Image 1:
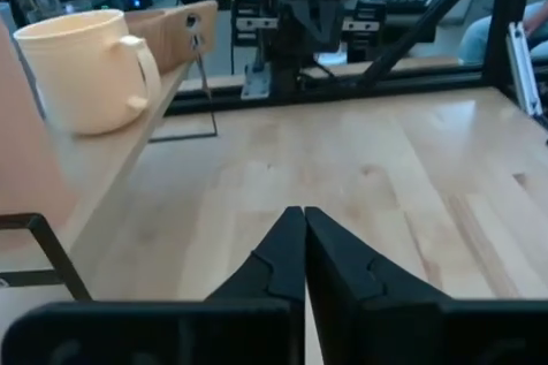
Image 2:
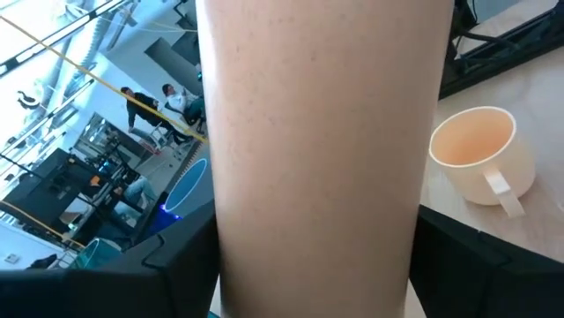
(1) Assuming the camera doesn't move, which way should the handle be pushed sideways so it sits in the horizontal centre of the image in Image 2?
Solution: left
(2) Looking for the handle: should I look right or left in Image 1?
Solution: left
